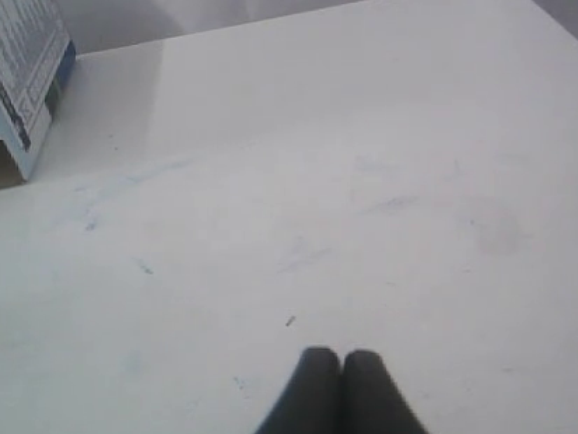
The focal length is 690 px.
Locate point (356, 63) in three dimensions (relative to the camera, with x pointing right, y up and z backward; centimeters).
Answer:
(5.8, 13.2, -58.9)

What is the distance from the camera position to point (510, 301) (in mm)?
329

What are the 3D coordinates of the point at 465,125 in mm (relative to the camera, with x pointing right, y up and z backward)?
(122, 63, -470)

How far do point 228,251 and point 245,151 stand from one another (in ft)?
0.38

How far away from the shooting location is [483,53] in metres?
0.55

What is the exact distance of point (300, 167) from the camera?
0.47 meters

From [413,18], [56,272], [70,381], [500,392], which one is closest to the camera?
[500,392]

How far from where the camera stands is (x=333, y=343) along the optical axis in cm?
33.4

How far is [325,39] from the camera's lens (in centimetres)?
64.7

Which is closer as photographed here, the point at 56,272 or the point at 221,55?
the point at 56,272

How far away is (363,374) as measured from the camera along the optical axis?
0.10 m

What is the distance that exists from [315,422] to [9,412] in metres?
0.30

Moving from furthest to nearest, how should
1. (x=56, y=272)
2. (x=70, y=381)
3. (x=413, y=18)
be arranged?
1. (x=413, y=18)
2. (x=56, y=272)
3. (x=70, y=381)

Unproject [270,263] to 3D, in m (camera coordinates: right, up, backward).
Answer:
(-0.010, -0.027, -0.394)

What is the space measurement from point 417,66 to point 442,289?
0.27 meters

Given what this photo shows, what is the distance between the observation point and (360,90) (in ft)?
1.79

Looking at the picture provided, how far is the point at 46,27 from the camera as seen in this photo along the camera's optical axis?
63.5cm

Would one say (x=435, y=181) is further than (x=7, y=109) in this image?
No

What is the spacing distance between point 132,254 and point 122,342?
0.08m

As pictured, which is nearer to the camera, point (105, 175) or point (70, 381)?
point (70, 381)

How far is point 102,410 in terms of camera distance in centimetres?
33.2

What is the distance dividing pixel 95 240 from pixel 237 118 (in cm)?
15.9

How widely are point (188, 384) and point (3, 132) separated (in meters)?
0.27
